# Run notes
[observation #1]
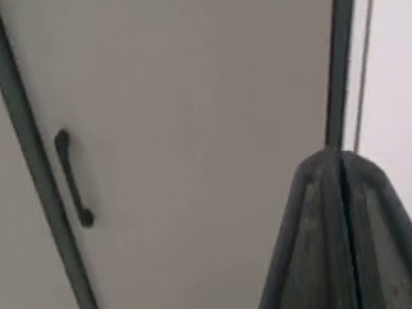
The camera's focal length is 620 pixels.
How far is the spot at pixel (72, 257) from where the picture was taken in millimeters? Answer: 496
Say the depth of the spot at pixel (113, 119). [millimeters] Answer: 404
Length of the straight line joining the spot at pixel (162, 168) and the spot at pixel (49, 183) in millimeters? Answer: 81
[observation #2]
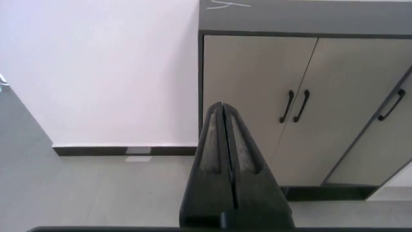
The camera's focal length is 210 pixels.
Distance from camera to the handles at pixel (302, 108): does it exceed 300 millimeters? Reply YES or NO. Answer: YES
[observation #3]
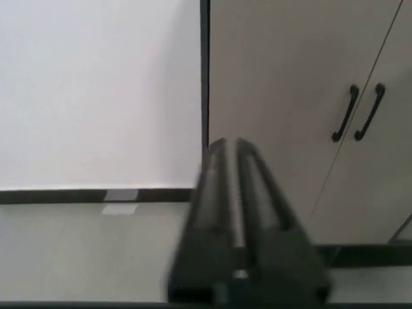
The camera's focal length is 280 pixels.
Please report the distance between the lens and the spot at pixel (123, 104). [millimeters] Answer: 645
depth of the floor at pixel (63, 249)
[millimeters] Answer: 802
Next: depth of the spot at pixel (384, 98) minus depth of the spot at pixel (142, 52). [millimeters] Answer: -207
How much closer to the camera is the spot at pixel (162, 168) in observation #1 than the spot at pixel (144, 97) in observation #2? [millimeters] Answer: 304
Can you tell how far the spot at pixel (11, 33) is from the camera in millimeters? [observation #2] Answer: 568
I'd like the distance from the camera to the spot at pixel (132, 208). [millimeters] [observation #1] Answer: 456
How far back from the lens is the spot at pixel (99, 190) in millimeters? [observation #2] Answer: 866
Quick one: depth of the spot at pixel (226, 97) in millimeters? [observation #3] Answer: 341
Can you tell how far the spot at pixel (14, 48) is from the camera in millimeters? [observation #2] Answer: 596
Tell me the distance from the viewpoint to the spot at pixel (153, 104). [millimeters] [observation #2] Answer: 757
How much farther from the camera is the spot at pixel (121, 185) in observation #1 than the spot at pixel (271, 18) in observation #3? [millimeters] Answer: 159
